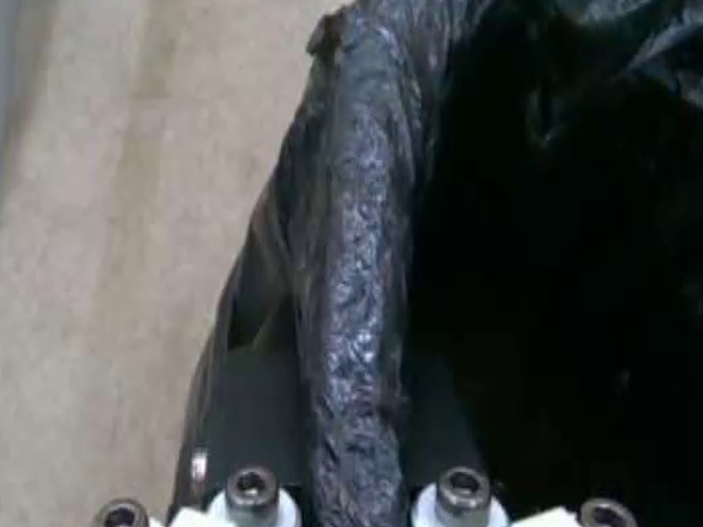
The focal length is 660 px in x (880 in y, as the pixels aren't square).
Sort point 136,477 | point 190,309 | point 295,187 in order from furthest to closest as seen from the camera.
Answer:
point 190,309 → point 136,477 → point 295,187

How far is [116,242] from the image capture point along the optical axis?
57.9 cm

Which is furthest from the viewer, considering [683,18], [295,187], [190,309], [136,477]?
[190,309]

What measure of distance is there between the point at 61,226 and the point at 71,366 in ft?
0.391

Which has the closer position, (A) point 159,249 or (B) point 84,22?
(A) point 159,249

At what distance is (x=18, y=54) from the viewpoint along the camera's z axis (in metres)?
0.700

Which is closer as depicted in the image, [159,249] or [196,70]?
[159,249]

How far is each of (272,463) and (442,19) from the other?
0.246 feet

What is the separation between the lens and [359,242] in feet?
0.359

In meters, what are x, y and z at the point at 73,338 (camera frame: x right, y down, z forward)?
(-0.236, 0.047, 0.534)

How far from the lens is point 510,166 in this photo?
7.32 inches

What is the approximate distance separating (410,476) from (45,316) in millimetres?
523

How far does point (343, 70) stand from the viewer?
123 millimetres

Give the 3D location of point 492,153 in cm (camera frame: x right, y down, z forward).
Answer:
(3.6, -2.1, 18.1)

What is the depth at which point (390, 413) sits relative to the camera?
3.95 inches

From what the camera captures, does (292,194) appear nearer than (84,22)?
Yes

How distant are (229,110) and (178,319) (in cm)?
18.6

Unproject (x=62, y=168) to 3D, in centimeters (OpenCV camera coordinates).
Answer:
(-28.4, -7.1, 62.3)

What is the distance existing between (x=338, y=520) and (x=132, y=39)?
68.9cm

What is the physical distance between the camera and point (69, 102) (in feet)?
2.178

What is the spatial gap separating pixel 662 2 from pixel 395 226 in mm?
99

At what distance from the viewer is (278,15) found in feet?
2.343

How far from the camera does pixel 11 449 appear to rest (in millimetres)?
488
